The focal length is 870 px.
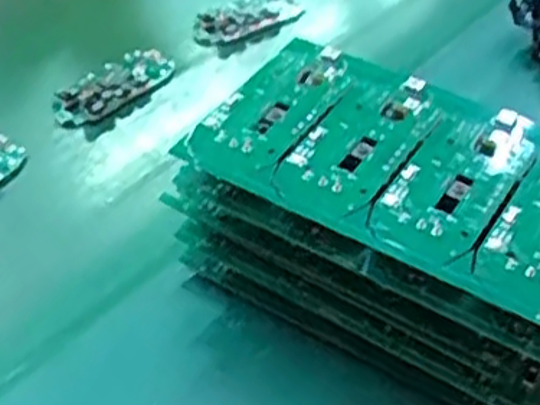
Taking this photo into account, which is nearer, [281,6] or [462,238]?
[462,238]

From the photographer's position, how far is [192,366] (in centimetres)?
43.8

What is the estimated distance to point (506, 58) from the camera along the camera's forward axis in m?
0.63

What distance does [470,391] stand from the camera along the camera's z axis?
0.39 m

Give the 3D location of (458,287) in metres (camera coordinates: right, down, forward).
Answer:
(0.075, 0.034, 0.344)

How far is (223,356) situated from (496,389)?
138mm

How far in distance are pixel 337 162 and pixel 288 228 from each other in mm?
37

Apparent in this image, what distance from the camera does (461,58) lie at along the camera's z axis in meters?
0.66

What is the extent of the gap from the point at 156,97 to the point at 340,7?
21.7 cm

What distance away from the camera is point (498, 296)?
337mm

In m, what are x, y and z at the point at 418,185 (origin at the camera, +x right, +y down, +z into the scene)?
(0.065, -0.008, 0.377)

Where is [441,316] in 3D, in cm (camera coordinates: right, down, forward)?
(7.2, 4.8, 36.2)

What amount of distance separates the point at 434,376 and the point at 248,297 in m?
0.10

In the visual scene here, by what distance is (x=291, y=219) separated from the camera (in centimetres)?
37.7

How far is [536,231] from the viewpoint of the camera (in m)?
0.36

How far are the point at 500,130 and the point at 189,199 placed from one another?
0.15 m

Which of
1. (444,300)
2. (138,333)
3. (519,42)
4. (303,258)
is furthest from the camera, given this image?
(519,42)

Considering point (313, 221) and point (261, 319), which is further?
point (261, 319)

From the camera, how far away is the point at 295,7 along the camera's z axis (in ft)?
2.24

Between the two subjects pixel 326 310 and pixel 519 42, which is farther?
pixel 519 42

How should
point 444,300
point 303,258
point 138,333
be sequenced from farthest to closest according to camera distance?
point 138,333 → point 303,258 → point 444,300

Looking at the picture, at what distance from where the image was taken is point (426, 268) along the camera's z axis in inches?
13.79

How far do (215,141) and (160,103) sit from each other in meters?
0.20
